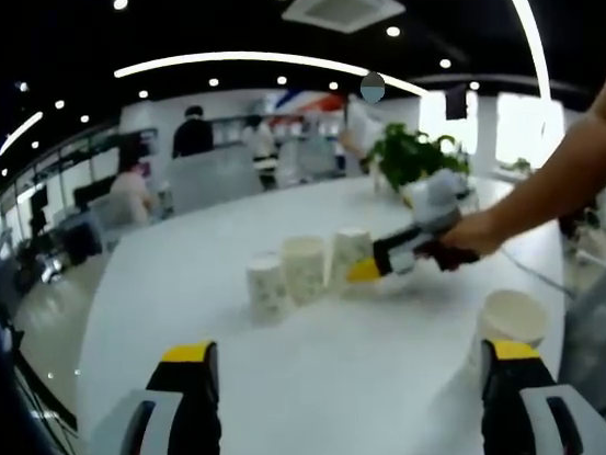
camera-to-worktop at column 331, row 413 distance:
16.9cm
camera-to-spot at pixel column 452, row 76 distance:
330.0cm
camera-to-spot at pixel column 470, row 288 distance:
30.6cm
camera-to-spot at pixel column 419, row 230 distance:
32.2cm
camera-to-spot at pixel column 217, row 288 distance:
39.7cm
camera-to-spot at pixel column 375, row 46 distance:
314.8cm
